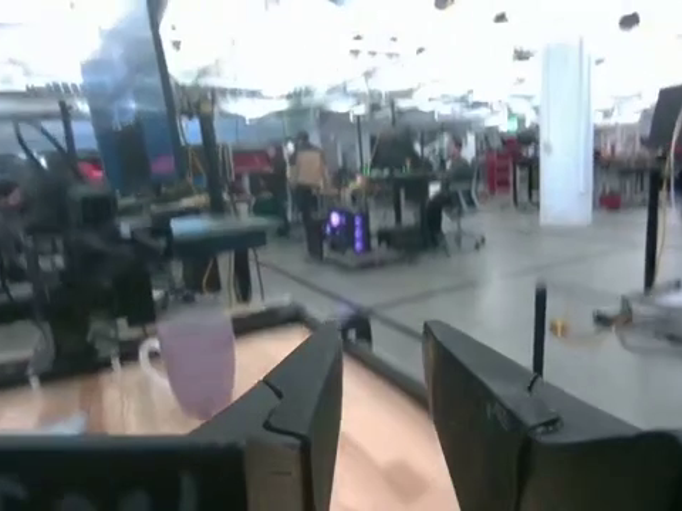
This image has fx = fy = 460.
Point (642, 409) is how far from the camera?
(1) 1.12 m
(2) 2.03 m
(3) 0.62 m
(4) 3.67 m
2
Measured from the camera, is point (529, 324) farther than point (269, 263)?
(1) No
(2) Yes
1
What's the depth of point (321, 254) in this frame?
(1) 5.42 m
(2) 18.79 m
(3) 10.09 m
1
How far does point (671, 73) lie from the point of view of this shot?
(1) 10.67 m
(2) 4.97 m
2
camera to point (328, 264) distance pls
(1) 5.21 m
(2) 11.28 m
1
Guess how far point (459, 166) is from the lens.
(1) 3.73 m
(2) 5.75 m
2
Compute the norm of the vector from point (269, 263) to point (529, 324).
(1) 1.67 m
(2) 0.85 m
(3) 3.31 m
3
